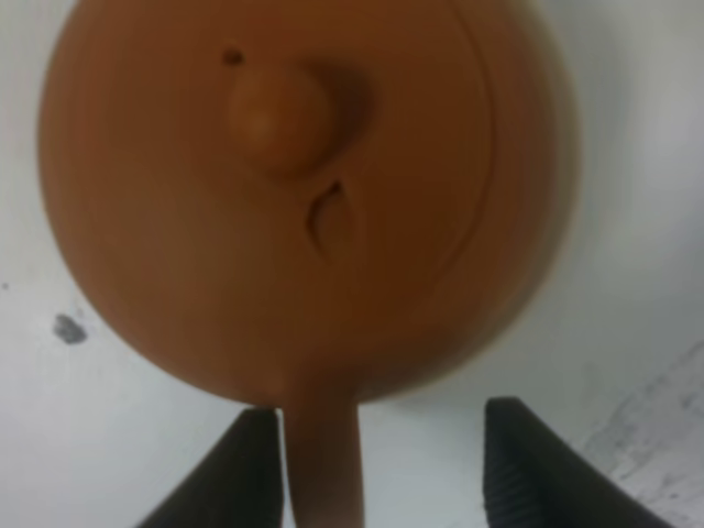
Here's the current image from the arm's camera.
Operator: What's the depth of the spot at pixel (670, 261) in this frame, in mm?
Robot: 158
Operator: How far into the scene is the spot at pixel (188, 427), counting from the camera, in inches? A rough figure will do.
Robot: 7
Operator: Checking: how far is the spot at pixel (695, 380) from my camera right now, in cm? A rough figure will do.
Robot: 16
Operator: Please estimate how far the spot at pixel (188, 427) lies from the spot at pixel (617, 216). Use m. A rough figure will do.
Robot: 0.12
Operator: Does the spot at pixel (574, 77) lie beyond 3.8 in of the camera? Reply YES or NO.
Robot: YES
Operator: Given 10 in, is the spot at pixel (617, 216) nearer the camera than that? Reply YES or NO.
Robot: YES
